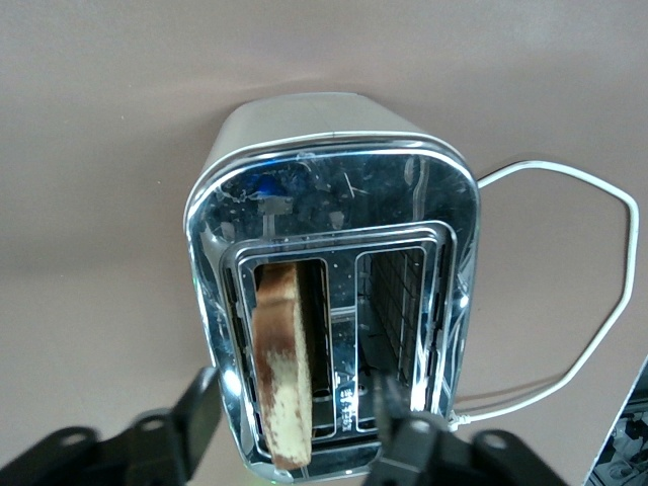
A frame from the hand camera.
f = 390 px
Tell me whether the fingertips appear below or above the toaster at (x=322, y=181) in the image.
Below.
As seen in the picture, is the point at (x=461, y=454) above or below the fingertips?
Below.
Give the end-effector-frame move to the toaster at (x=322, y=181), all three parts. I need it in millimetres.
9 millimetres right, 86 millimetres up, 23 millimetres forward.
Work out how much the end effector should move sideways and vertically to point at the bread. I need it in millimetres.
11 millimetres left, 23 millimetres up.
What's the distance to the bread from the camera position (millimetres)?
Approx. 183 millimetres.
